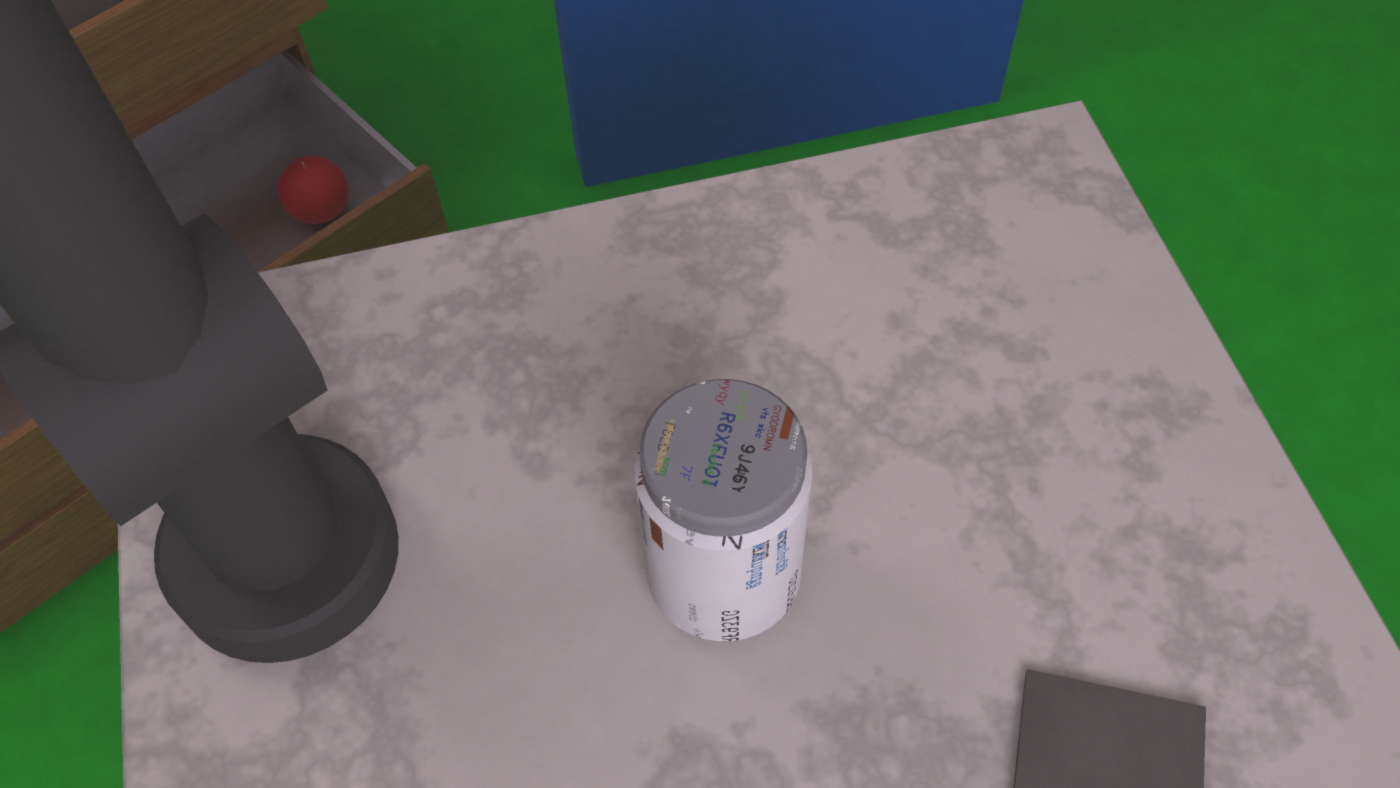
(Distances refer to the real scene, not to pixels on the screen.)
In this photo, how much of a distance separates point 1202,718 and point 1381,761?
0.267 feet

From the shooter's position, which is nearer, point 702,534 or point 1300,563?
point 702,534

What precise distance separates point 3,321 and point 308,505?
1069mm

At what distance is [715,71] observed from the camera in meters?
1.622

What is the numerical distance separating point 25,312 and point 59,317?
0.011 m

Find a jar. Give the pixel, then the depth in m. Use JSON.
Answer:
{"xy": [723, 507], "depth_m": 0.532}

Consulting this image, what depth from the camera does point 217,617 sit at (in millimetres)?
609

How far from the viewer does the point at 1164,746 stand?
59.9 centimetres

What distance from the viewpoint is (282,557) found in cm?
59.8

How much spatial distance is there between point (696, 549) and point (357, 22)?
5.196ft

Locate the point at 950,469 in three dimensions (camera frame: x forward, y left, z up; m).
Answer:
(0.684, -0.131, -0.040)

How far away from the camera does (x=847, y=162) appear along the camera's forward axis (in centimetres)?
80.0

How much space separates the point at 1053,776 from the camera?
59.3 cm

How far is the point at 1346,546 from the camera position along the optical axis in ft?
4.728

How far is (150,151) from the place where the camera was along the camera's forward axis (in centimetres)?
155.5

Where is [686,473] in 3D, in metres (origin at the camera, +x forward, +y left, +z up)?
(0.541, 0.006, -0.033)

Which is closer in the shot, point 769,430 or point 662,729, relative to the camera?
point 769,430

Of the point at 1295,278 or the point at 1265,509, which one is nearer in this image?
the point at 1265,509
